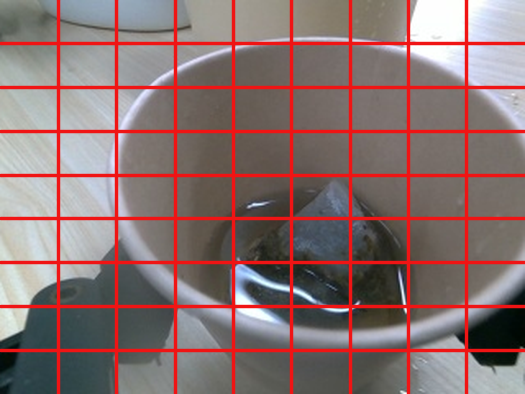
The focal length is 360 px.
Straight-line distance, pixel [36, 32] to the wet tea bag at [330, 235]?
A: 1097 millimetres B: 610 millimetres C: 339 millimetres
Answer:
C
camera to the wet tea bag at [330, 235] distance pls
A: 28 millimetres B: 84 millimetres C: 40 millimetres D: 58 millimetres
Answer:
B
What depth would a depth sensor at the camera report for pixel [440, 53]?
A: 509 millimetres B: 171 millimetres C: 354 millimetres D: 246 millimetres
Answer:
D
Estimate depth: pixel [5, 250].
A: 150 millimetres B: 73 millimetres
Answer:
A
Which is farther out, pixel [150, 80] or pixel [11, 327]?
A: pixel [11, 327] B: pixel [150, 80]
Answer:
B
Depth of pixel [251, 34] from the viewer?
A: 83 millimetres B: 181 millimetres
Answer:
B
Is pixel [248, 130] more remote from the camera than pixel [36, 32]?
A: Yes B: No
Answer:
B
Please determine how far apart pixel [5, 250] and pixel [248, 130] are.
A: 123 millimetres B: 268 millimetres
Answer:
A
